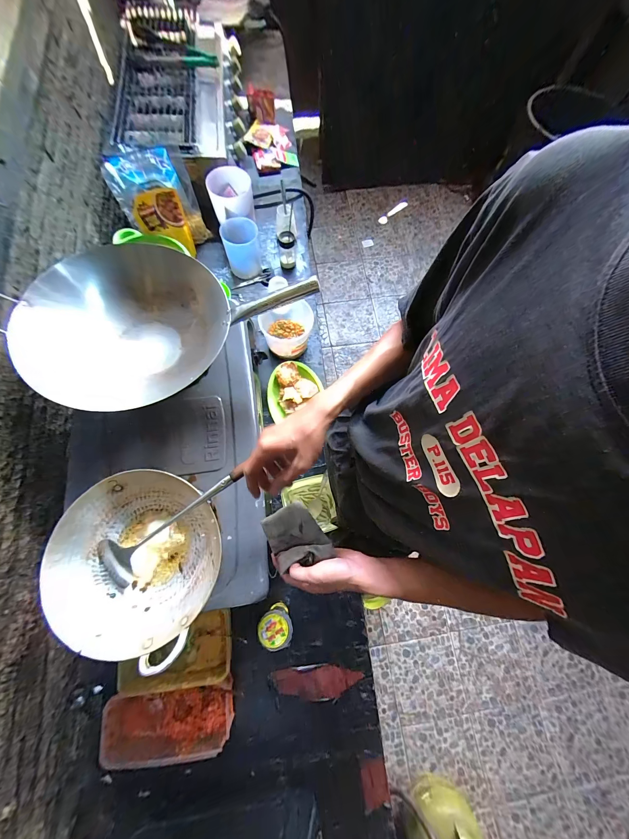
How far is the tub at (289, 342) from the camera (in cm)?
82.7
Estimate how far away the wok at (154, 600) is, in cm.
50.8
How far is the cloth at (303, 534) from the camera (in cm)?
45.5
